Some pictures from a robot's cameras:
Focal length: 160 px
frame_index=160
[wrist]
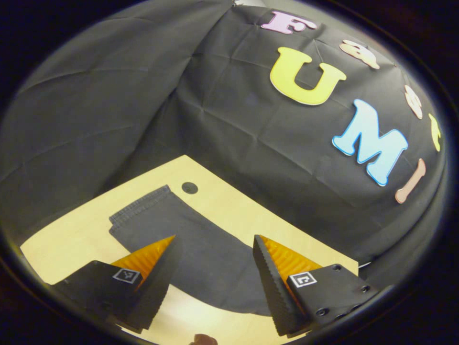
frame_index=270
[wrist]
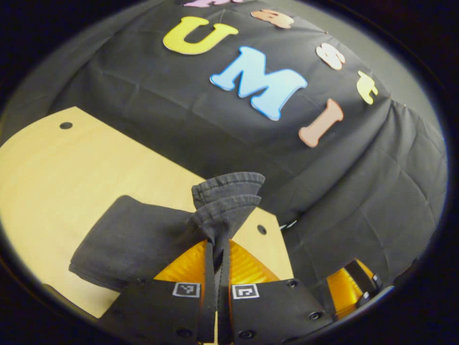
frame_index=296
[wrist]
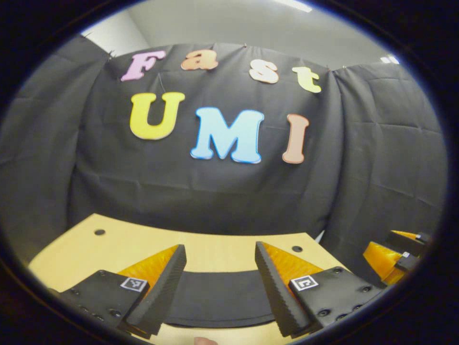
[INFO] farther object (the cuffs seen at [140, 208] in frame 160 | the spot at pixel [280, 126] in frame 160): the spot at pixel [280, 126] in frame 160
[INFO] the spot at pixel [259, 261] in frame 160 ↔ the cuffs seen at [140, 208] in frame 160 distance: 404 mm
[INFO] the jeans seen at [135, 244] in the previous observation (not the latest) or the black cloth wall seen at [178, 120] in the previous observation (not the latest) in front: the jeans
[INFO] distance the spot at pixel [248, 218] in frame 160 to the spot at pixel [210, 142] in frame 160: 564 mm
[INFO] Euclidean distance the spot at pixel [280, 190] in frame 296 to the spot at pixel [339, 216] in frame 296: 520 mm
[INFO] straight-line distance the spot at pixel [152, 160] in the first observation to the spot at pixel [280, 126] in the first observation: 1132 mm
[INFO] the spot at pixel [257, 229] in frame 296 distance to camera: 901 mm
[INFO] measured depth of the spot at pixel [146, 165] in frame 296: 786 mm
